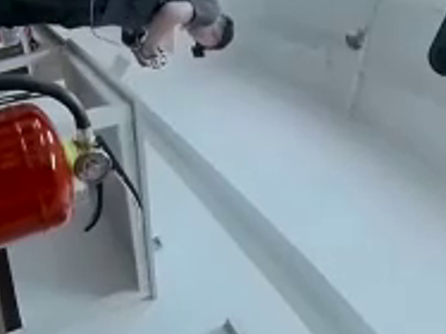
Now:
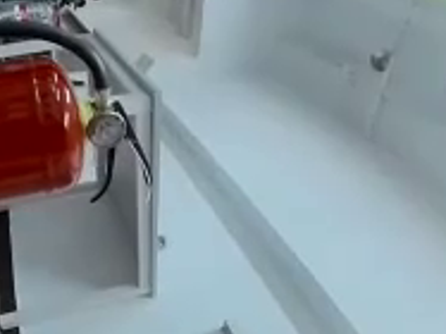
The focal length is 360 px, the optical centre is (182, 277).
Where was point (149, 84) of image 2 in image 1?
[127, 91]
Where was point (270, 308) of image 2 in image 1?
[270, 298]
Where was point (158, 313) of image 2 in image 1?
[161, 315]
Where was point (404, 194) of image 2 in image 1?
[391, 170]
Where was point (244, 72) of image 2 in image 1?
[221, 65]
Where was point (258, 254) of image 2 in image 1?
[253, 245]
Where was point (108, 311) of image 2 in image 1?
[112, 318]
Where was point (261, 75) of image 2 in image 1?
[237, 64]
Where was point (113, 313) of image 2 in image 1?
[117, 320]
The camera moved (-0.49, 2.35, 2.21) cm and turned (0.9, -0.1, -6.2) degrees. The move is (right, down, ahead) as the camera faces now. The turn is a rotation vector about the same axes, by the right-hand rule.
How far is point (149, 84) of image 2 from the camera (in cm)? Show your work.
Match in image 1: (127, 91)
Lens distortion: too large to triangulate
Depth by eye ≈ 104.3 cm
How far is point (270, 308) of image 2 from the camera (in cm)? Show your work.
Match in image 1: (270, 298)
Lens distortion: small
Without the rotation = (270, 298) rotated by (-0.9, 0.1, 6.2) degrees = (268, 313)
Shift in y = 313 − 308 = 5 px, too small to triangulate
Depth by eye ≈ 172.7 cm
